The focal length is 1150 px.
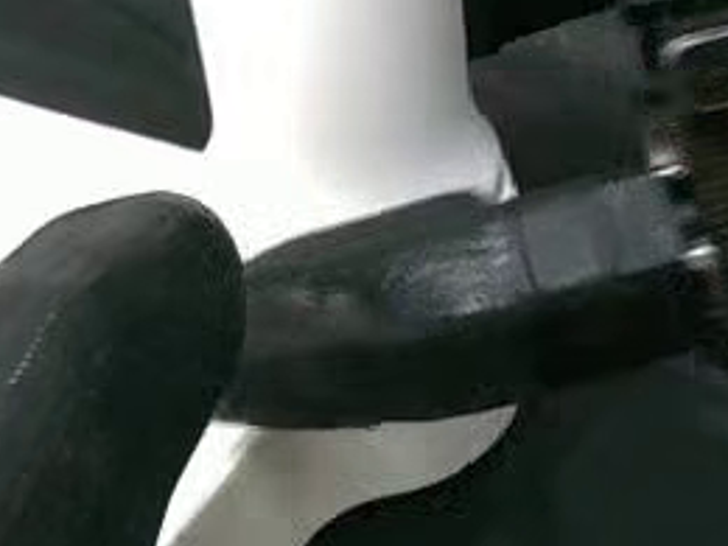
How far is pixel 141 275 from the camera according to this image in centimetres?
8.0

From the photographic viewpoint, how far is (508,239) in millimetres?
110

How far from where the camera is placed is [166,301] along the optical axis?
0.083m

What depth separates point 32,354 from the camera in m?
0.069

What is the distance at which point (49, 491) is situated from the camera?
0.066 m

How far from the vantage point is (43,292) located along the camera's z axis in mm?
74

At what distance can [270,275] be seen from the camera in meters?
0.114

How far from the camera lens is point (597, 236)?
109 millimetres

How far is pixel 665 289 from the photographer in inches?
4.17
